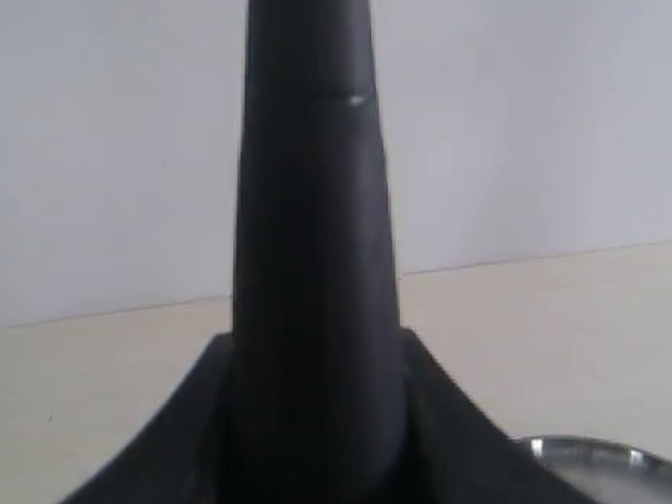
Quick one: depth of the spot at pixel (107, 352)?
The depth is 64.9 centimetres.
Tell me how far into the scene the spot at pixel (244, 406) sits, measured from the camera.
Somewhere near 9.0 centimetres.
Looking at this photo, what's the depth of the spot at pixel (83, 42)?
Close to 51.6 centimetres.
i need the depth for the spot at pixel (145, 286)
Approximately 67.7 centimetres.
Depth to the spot at pixel (51, 68), please.
I'd estimate 52.3 centimetres.
For this image, determine the depth of the spot at pixel (475, 26).
It's about 58.2 centimetres away.
What's the camera depth reading for the spot at pixel (417, 268)?
Looks like 74.4 centimetres.
